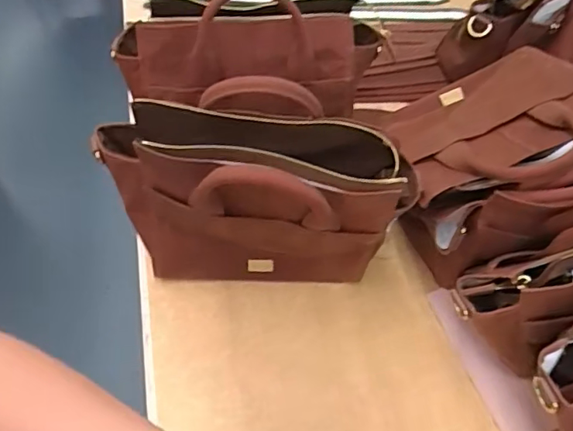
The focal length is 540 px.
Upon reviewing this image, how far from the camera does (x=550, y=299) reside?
1.416 feet

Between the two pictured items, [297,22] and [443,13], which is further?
[443,13]

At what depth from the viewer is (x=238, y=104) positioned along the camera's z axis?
0.470m

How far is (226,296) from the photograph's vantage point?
23.90 inches

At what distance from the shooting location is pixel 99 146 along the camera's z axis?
496mm

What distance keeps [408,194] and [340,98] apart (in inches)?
8.61

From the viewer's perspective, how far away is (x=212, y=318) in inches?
23.30

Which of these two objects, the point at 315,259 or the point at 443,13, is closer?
the point at 315,259

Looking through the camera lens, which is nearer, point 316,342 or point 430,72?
point 316,342

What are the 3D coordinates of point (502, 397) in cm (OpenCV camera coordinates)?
(22.9, 19.2, 57.3)

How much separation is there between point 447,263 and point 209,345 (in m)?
0.276

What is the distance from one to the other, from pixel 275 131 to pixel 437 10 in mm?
637

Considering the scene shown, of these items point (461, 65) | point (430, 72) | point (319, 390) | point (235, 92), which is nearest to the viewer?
point (235, 92)

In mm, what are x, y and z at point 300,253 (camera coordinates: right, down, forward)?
(15, 41, 584)

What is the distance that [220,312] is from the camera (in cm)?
59.5

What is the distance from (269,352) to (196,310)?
93 millimetres

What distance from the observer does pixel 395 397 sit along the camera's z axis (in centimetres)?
56.8

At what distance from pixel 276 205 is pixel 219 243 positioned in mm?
132

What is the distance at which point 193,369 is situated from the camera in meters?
0.561

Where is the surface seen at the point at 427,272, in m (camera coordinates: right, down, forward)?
(0.170, 0.069, 0.650)

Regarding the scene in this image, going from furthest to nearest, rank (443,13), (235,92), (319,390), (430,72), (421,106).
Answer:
(443,13)
(430,72)
(421,106)
(319,390)
(235,92)

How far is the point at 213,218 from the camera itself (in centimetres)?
52.4

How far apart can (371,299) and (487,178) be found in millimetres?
203
